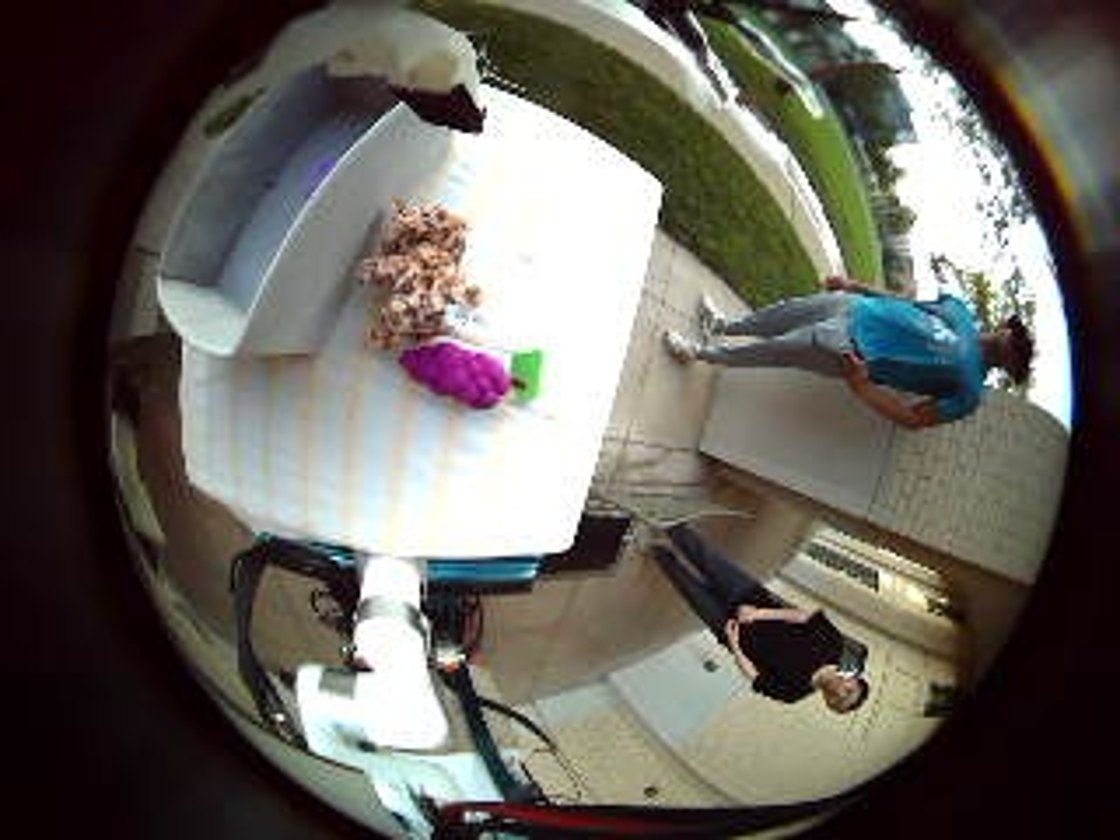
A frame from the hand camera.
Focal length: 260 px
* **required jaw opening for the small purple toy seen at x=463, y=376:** 5 centimeters
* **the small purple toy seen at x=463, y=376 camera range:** 26 centimeters
